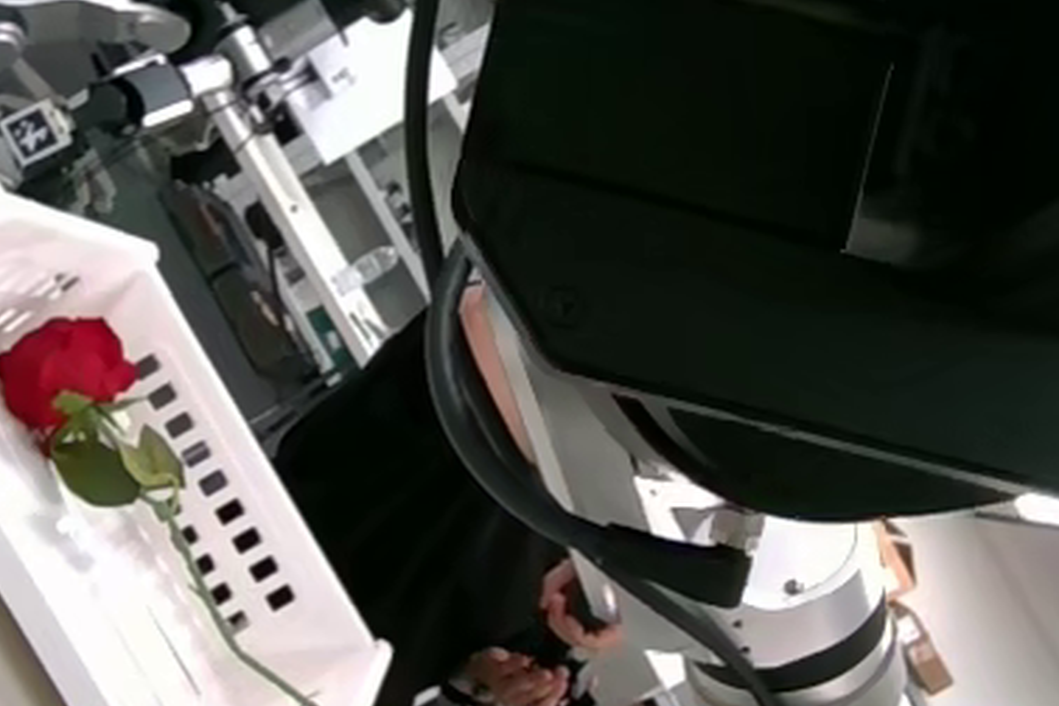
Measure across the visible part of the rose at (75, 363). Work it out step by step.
Actual size: about 8.2 cm
Endpoints: (7, 403), (119, 339)
Size in the image = sqrt((119 - 7)^2 + (403 - 339)^2) = 129 px
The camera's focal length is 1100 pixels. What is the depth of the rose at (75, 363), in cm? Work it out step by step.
Depth = focal length * actual size / size in the image = 1100 * 8.2 / 129 = 69.9 cm
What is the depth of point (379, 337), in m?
3.17
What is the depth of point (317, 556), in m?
0.83
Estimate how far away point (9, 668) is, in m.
0.57
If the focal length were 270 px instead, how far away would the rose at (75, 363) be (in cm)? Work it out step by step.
Depth = focal length * actual size / size in the image = 270 * 8.2 / 129 = 17.2 cm
